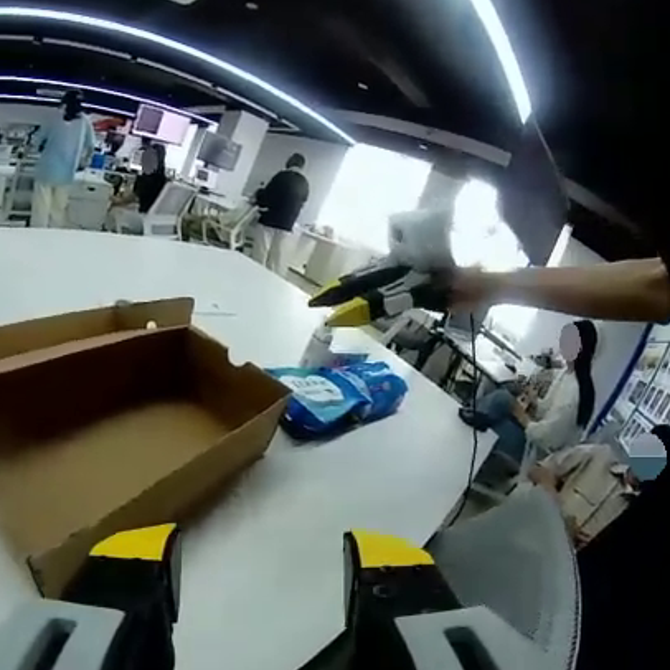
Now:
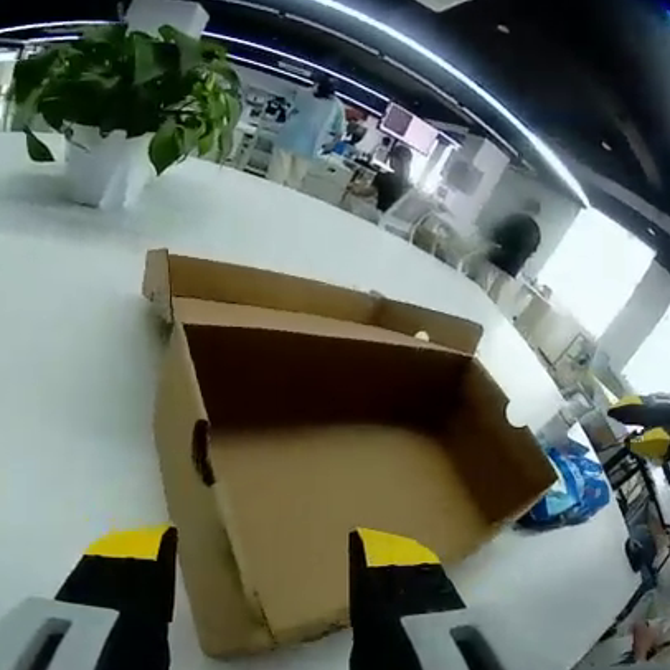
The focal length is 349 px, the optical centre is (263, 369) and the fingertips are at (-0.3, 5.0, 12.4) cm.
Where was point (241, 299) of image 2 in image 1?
out of view
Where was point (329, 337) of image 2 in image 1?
[61, 357]
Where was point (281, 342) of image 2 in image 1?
[25, 375]
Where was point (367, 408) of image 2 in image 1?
[117, 398]
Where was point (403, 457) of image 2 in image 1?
[160, 426]
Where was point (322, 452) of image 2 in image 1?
[89, 445]
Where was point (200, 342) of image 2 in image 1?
out of view
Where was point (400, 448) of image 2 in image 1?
[156, 419]
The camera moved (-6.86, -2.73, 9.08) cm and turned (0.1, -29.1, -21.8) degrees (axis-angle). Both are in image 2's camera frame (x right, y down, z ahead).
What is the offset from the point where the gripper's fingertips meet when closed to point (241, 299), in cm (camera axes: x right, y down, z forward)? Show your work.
Same point in image 1: out of view, so can't triangulate
Estimated depth ~ 35.2 cm
Right of the camera = (x - centre x) * depth / focal length = (241 - 263) * 35.2 / 349 = -2.2 cm
Down from the camera = (y - centre y) * depth / focal length = (299 - 369) * 35.2 / 349 = -7.1 cm
Offset = (right, down, depth) - fingertips = (-2.2, -7.1, 35.2) - (-0.3, 5.0, 12.4) = (-1.9, -12.1, 22.8) cm
Between the fingers? no
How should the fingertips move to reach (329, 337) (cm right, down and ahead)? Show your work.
Same point in image 1: (61, 357)
Lens distortion: too large to triangulate
Estimated depth ~ 22.6 cm
Right of the camera = (x - centre x) * depth / focal length = (329 - 263) * 22.6 / 349 = 4.3 cm
Down from the camera = (y - centre y) * depth / focal length = (337 - 369) * 22.6 / 349 = -2.1 cm
Offset = (right, down, depth) - fingertips = (4.3, -2.1, 22.6) - (-0.3, 5.0, 12.4) = (4.6, -7.1, 10.2) cm
Between the fingers? no
